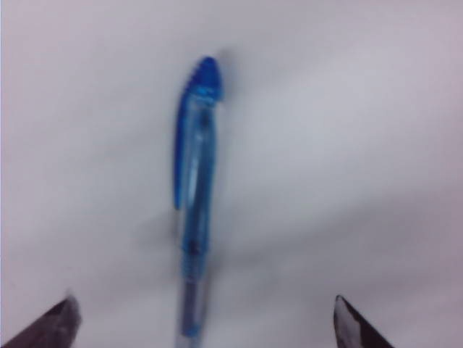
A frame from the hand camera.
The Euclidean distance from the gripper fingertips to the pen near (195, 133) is 54 millimetres.
